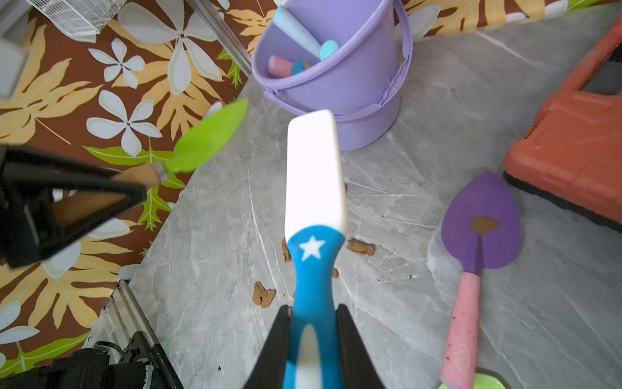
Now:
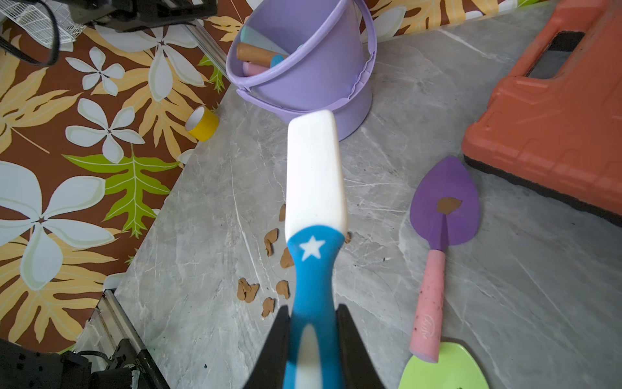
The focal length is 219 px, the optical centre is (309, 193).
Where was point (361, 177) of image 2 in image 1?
[386, 187]
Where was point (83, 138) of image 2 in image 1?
[103, 130]
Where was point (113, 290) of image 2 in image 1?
[127, 281]
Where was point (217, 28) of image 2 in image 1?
[238, 21]
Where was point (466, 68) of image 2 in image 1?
[506, 76]
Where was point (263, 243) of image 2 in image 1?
[280, 248]
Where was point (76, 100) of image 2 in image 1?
[98, 91]
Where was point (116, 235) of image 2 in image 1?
[131, 227]
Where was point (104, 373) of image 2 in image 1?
[119, 366]
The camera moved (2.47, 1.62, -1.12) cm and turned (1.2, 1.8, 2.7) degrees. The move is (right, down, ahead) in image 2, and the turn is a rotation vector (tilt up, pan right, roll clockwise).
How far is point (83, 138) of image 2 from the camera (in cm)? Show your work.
In image 1: (103, 130)
Lens distortion: small
Corrected for the turn = (103, 130) rotated by (-1.2, -1.8, -2.7) degrees = (88, 143)
Shift in x = 88 - 83 = 5 px, too small to triangulate
Depth by eye ~ 51.7 cm
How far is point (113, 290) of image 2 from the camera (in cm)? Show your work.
In image 1: (127, 281)
Lens distortion: small, but non-square pixels can throw off triangulation
Depth by eye ~ 60.9 cm
